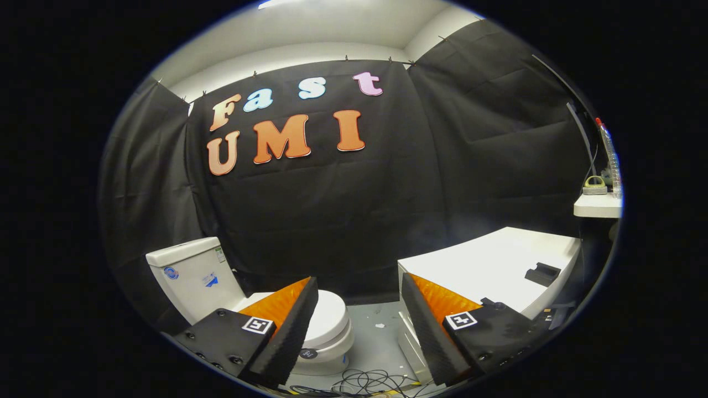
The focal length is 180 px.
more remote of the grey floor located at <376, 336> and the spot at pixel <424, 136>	spot at pixel <424, 136>
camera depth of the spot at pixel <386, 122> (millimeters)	1122
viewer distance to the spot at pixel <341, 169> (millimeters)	1131
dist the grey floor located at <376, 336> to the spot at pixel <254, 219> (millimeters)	1159
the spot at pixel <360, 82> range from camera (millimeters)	1087
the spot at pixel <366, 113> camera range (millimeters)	1112
